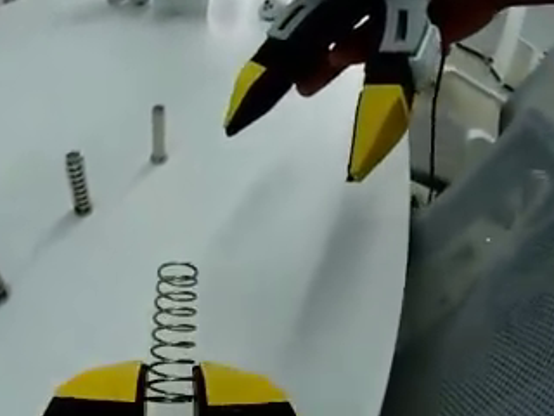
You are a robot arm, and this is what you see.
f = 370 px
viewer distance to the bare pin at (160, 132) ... 32.3cm
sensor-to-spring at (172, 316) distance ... 23.0cm
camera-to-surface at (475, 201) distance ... 30.1cm
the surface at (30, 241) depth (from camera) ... 24.1cm
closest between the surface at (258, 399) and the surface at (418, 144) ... The surface at (258, 399)
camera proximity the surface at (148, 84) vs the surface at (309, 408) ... The surface at (309, 408)
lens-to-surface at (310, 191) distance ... 35.8cm
